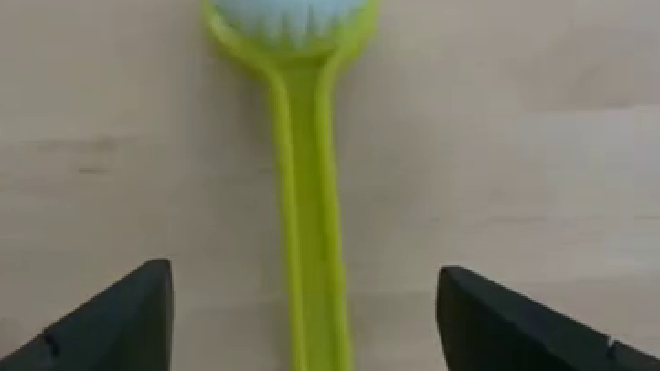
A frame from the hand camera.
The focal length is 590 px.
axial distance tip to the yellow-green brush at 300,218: 5 cm
